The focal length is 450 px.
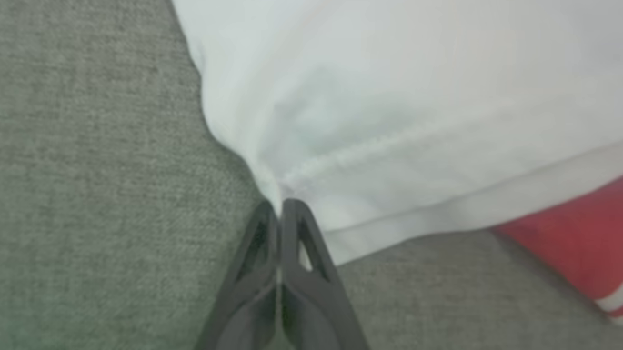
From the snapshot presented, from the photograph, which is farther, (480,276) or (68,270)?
(480,276)

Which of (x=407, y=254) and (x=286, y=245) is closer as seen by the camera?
(x=286, y=245)

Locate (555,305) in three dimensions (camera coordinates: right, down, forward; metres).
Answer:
(0.071, 0.038, 0.130)

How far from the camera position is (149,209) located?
0.096 meters

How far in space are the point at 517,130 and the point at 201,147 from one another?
0.242 feet

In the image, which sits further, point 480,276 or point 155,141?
point 480,276

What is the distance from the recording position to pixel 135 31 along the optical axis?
10.5 centimetres

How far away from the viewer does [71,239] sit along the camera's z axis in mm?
89

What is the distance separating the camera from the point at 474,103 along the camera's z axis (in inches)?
4.14

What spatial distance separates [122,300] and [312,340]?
0.147 ft

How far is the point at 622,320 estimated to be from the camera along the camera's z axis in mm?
131

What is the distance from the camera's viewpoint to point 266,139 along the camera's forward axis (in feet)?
0.336

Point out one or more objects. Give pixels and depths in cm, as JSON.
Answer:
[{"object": "garment", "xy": [419, 55], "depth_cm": 10.7}]

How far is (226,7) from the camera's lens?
0.360 ft

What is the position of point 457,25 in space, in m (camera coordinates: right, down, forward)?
(0.036, -0.037, 0.113)

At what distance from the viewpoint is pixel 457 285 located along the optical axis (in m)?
0.121

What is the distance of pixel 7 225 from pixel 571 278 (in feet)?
0.476

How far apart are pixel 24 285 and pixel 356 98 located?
8.2 centimetres
